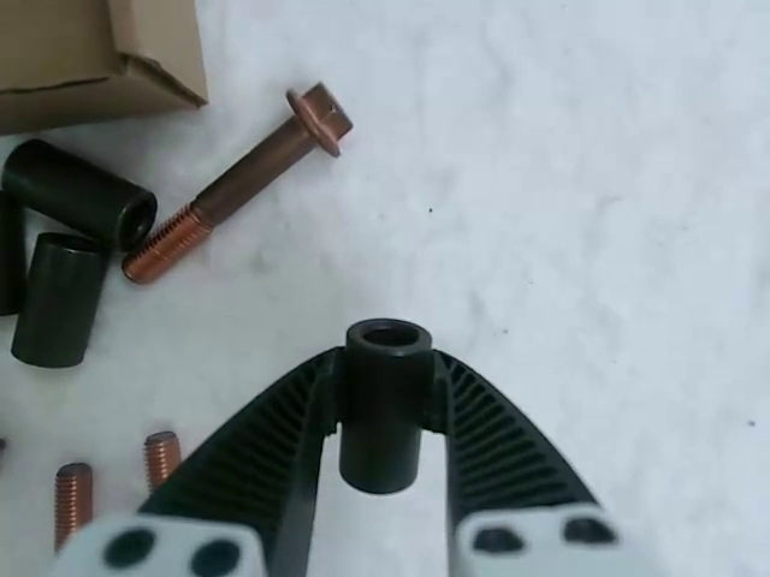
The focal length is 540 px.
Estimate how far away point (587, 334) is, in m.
0.153
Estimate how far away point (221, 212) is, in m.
0.147
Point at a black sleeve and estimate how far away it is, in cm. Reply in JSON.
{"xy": [381, 416], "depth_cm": 11.9}
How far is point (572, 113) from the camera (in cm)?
14.8
